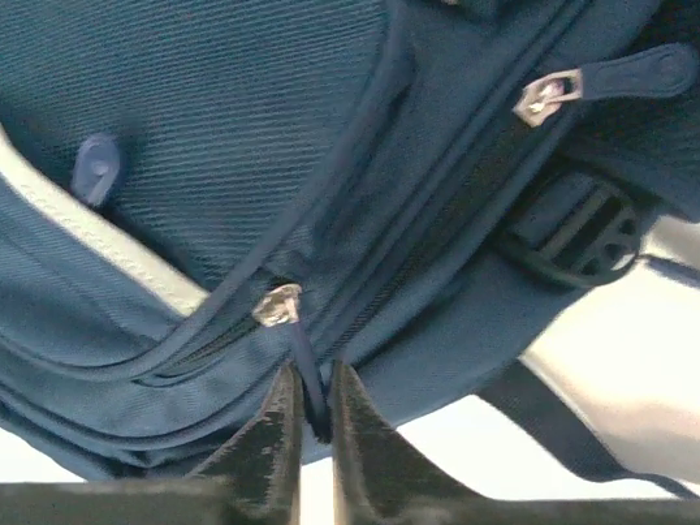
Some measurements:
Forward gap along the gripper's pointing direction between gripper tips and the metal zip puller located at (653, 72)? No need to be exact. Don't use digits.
five centimetres
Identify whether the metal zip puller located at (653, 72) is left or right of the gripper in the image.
right
